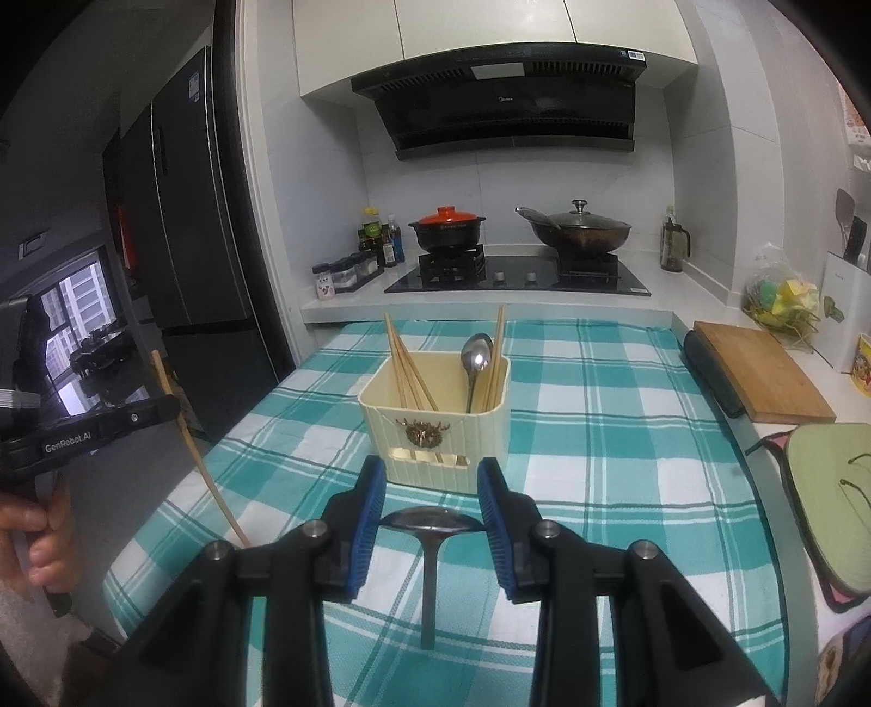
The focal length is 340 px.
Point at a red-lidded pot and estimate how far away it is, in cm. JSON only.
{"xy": [452, 229], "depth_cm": 92.7}
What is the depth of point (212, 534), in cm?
34.3
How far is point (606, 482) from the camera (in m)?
0.351
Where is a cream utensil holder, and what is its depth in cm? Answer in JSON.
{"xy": [449, 433], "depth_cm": 33.2}
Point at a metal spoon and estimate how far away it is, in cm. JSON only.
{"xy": [476, 352], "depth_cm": 41.3}
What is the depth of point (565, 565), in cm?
6.6
